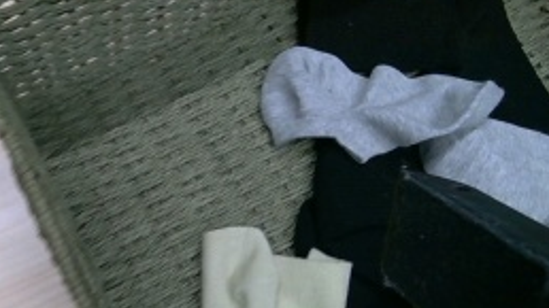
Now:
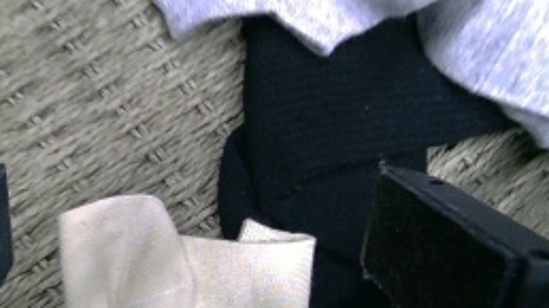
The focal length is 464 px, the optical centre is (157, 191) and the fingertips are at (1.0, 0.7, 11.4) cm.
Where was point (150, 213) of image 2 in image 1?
[256, 237]
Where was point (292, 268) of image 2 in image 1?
[337, 278]
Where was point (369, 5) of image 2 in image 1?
[388, 139]
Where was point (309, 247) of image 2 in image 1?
[348, 267]
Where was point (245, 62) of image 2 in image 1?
[315, 163]
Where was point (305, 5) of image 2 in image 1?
[352, 135]
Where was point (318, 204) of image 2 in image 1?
[355, 247]
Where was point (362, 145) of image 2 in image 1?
[383, 216]
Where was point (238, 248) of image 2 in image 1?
[305, 263]
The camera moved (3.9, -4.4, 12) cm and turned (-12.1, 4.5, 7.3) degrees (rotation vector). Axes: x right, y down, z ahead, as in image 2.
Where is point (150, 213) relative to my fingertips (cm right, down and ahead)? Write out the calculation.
Same point in image 1: (256, 237)
Lens distortion: small
With the camera's turn undone = (256, 237) rotated by (12.1, -4.5, -7.3) degrees = (217, 128)
Disparity in y = 128 - 213 = -85 px
Pixels from centre = 128 - 191 = -63 px
Depth = (focal length × move down - pixels from centre × move ahead) / disparity = (464 × (-4.4) - (-63) × 12) / (-85) = (-2041.6 - (-756)) / (-85) = -1285.6 / (-85) = 15.1 cm
Right of the camera = (x - centre x) × depth / focal length = (150 - 157) × 15.1 / 464 = -0.2 cm
Down from the camera = (y - centre y) × depth / focal length = (213 - 191) × 15.1 / 464 = 0.7 cm
Offset = (right, down, depth) - fingertips = (-0.2, 0.7, 15.1) - (1.0, 0.7, 11.4) = (-1.2, 0.0, 3.7) cm
Would closing now pinch that exact spot? no
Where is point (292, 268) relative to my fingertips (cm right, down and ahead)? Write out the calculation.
Same point in image 1: (337, 278)
Lens distortion: small
With the camera's turn undone = (337, 278) rotated by (12.1, -4.5, -7.3) degrees = (297, 158)
Disparity in y = 158 - 268 = -110 px
Pixels from centre = 158 - 191 = -33 px
Depth = (focal length × move down - pixels from centre × move ahead) / disparity = (464 × (-4.4) - (-33) × 12) / (-110) = (-2041.6 - (-396)) / (-110) = -1645.6 / (-110) = 15.0 cm
Right of the camera = (x - centre x) × depth / focal length = (292 - 157) × 15.0 / 464 = 4.4 cm
Down from the camera = (y - centre y) × depth / focal length = (268 - 191) × 15.0 / 464 = 2.5 cm
Offset = (right, down, depth) - fingertips = (4.4, 2.5, 15.0) - (1.0, 0.7, 11.4) = (3.4, 1.8, 3.6) cm
Would closing now pinch that exact spot? no
